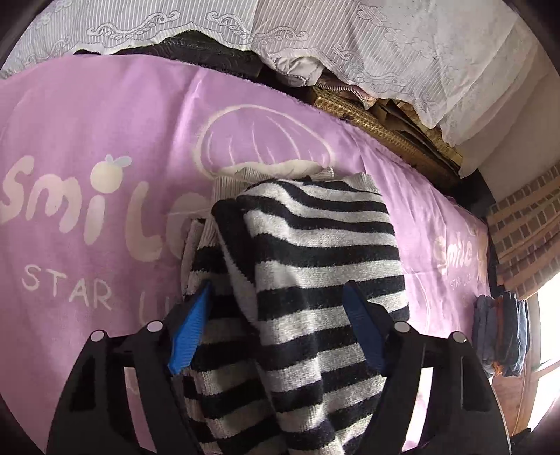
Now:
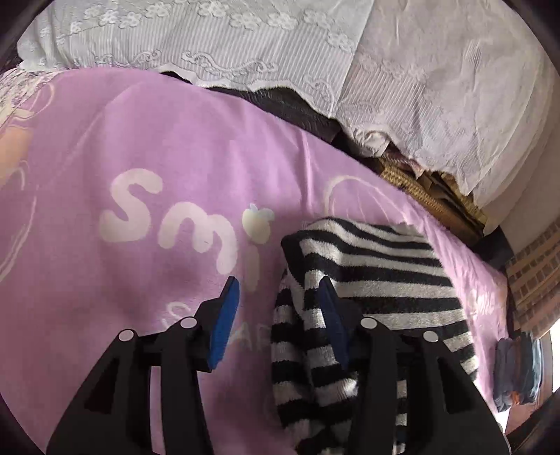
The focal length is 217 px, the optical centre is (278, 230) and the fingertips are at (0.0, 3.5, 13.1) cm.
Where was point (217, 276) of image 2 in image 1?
[60, 235]
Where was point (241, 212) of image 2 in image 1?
[92, 168]
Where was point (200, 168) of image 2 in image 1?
[67, 137]
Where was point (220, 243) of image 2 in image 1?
[67, 204]
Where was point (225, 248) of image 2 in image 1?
[71, 207]
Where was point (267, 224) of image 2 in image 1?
[120, 172]
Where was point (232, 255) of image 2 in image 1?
[75, 213]
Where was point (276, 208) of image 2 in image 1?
[135, 153]
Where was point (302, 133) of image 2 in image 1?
[200, 71]
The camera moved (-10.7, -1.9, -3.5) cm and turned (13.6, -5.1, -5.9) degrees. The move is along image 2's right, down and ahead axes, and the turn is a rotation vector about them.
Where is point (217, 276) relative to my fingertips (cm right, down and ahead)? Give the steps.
Same point in image 1: (60, 235)
Lens distortion: too large to triangulate
Depth by eye ≈ 14.1 cm
Right of the camera ≈ -4.2 cm
Down from the camera ≈ 3.2 cm
Offset = (right, down, depth) − fingertips = (-4.2, 3.2, 14.1) − (0.0, 3.5, 13.1) = (-4.2, -0.3, 1.0) cm
If I closed now, would that point be between the fingertips? maybe
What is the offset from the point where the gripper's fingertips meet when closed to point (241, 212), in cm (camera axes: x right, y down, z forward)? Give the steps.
Same point in image 1: (92, 168)
Lens distortion: too large to triangulate
Depth by eye ≈ 18.1 cm
Right of the camera = (x − centre x) × depth / focal length = (241 − 278) × 18.1 / 217 = -3.1 cm
Down from the camera = (y − centre y) × depth / focal length = (212 − 230) × 18.1 / 217 = -1.5 cm
Offset = (right, down, depth) − fingertips = (-3.1, -1.5, 18.1) − (0.0, 3.5, 13.1) = (-3.1, -5.0, 5.0) cm
If I closed now, would that point be between the fingertips? no
